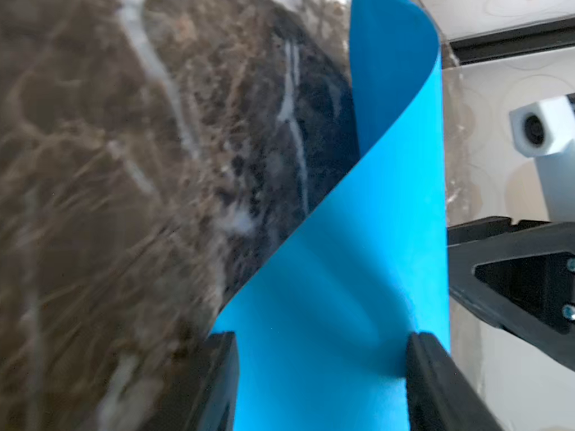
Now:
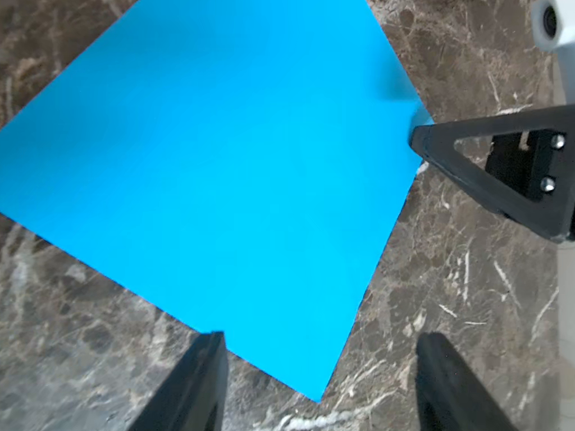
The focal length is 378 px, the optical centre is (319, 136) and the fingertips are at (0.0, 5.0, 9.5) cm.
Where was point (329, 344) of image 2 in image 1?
out of view
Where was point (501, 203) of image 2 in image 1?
[526, 335]
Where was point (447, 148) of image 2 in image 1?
[467, 277]
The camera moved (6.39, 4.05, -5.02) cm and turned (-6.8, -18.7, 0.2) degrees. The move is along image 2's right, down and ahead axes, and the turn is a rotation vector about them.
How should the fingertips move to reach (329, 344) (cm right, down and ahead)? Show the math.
In image 1: out of view, so can't triangulate
Estimated depth ≈ 21.1 cm
Right of the camera ≈ 0.6 cm
Down from the camera ≈ 10.9 cm
Offset = (right, down, depth) - fingertips = (0.6, 10.9, 21.1) - (0.0, 5.0, 9.5) = (0.6, 5.9, 11.6) cm
Between the fingers? no
